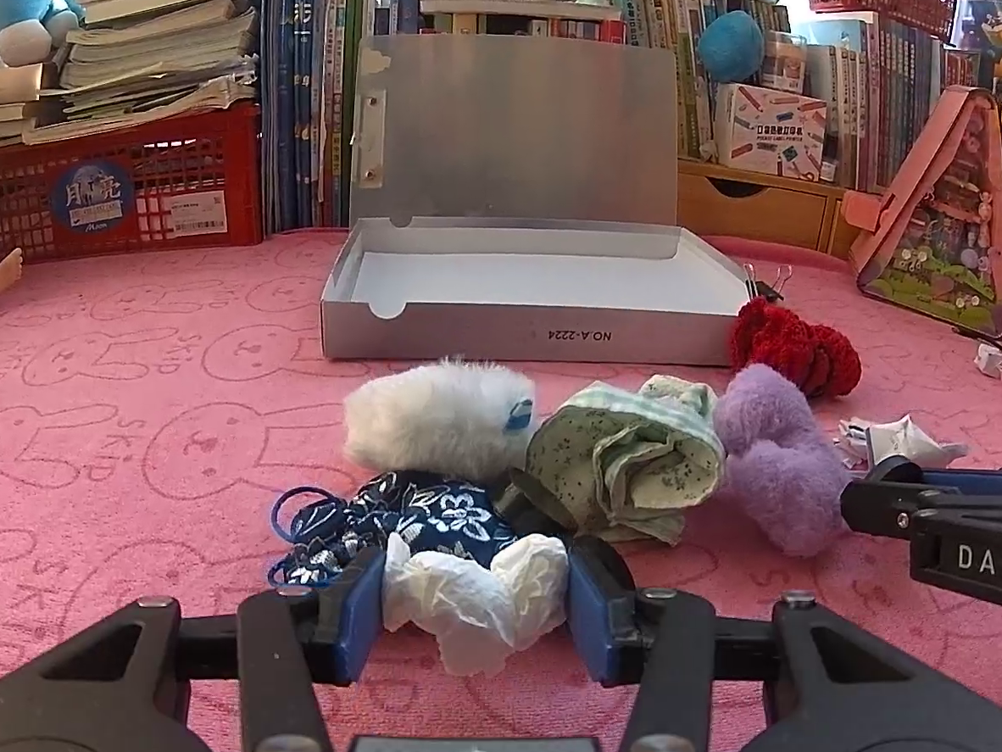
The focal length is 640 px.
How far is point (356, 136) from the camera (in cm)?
55.2
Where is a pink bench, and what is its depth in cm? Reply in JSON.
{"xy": [97, 391], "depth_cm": 31.8}
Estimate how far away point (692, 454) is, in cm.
20.8
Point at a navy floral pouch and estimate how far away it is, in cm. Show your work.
Pixel: (410, 514)
Opposite edges: (285, 540), (498, 511)
Apparent size = √((498 - 285)² + (540 - 511)²) = 215 px
True size ≈ 7.0 cm
Depth = focal length × true size / apparent size = 640 × 7.0 / 215 = 20.8 cm
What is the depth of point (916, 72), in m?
0.56
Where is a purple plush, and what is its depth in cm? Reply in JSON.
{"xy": [775, 459], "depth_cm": 21.4}
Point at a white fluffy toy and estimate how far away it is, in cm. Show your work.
Pixel: (436, 416)
Opposite edges: (344, 408), (535, 428)
Apparent size = √((535 - 344)² + (428 - 408)²) = 192 px
True size ≈ 6.9 cm
Depth = focal length × true size / apparent size = 640 × 6.9 / 192 = 23.0 cm
